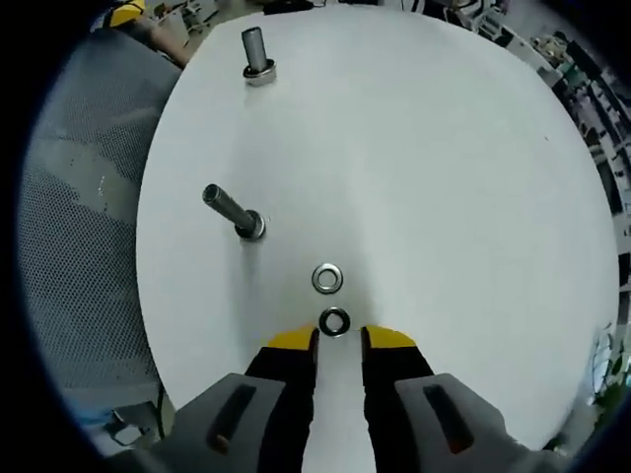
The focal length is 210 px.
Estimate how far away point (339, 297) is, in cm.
13.2
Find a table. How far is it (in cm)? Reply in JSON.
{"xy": [444, 196], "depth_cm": 14.9}
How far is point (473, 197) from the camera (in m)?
0.151
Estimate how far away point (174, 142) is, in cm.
15.6
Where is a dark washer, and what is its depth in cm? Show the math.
Pixel: (335, 319)
Edges: (318, 322), (350, 322)
Apparent size = 350 - 318 = 32 px
True size ~ 2.1 cm
Distance from the camera = focal length * true size / apparent size = 210 * 2.1 / 32 = 13.8 cm
